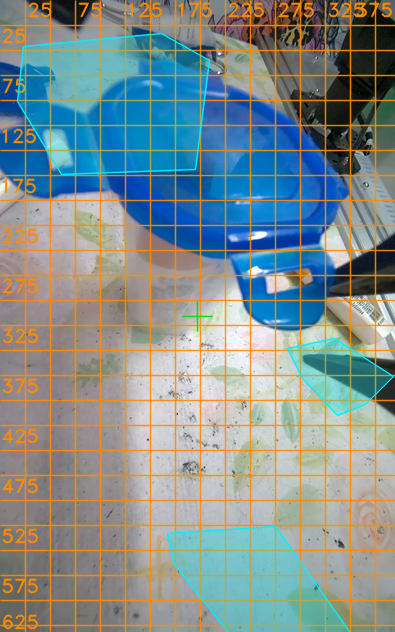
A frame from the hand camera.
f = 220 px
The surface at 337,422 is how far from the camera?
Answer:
about 21.6 cm
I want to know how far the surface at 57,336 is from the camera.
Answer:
about 18.4 cm
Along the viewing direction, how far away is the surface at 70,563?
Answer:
about 14.0 cm
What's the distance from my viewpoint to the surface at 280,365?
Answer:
about 22.3 cm
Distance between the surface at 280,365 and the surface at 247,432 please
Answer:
about 7.1 cm
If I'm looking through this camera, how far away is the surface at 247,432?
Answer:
about 19.3 cm
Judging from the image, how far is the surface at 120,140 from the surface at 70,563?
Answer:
about 22.6 cm
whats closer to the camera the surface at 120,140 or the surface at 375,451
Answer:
the surface at 120,140
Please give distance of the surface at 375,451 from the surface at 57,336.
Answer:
about 29.6 cm
